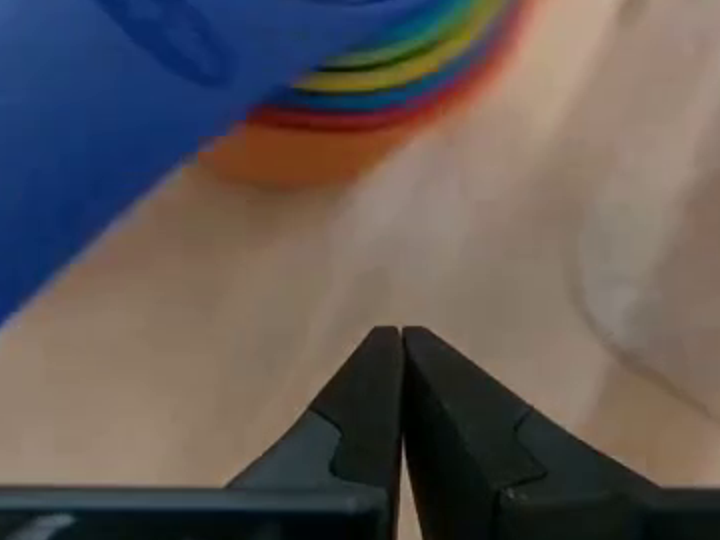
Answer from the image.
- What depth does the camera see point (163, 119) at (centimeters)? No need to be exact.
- 9 centimeters.
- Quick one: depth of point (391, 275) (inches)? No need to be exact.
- 7 inches.
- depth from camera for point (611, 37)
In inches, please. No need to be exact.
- 8 inches.
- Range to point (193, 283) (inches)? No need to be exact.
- 6 inches.
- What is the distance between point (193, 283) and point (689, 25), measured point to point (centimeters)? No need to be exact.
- 17 centimeters.
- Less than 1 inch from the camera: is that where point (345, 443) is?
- Nope.
